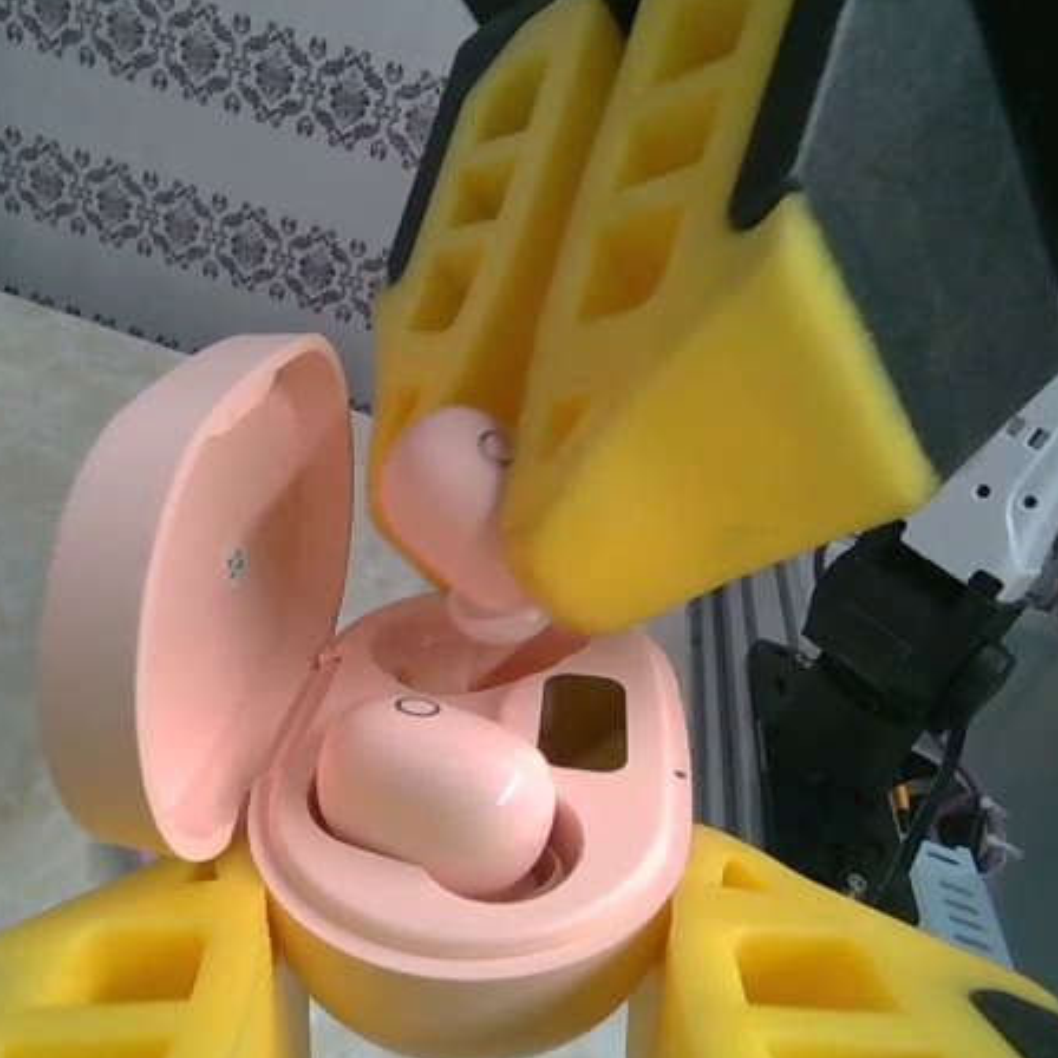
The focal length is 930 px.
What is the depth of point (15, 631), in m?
0.442
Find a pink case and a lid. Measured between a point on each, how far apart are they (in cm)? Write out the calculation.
Pink case: at (201, 671), depth ~ 8.7 cm
Lid: at (197, 582), depth ~ 8.7 cm
Offset across the image ~ 0.8 cm
Depth offset = 8.7 - 8.7 = 0.0 cm
Distance = sqrt(offset across the image**2 + depth offset**2) = sqrt(0.8**2 + 0.0**2) = 0.8 cm
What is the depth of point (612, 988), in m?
0.073
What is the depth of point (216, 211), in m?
0.748
